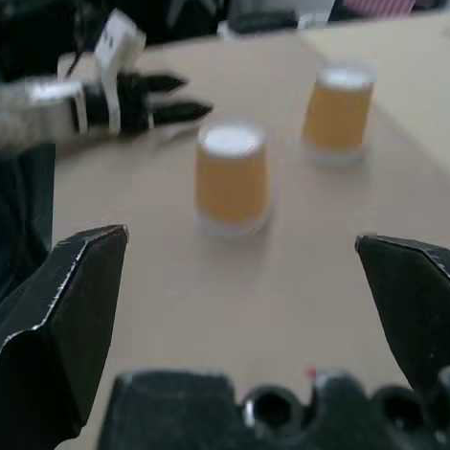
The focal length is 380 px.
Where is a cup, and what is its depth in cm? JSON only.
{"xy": [231, 177], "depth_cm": 31.6}
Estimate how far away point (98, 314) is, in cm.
7.7
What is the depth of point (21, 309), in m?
0.06
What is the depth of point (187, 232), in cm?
36.7
